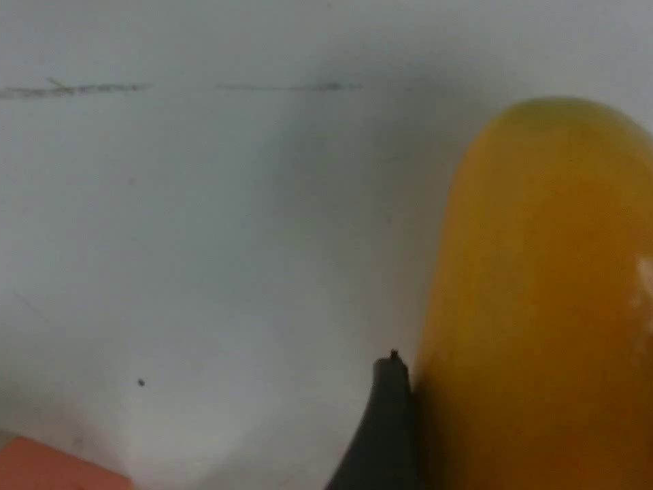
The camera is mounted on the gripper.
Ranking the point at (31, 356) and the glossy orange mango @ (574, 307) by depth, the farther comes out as the point at (31, 356).
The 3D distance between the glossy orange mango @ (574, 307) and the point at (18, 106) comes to 13cm.
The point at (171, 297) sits 15cm from the camera.
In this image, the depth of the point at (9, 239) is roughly 15cm.
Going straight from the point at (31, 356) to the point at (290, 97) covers 10cm.
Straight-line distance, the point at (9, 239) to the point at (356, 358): 9cm.
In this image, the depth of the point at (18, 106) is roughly 15cm.
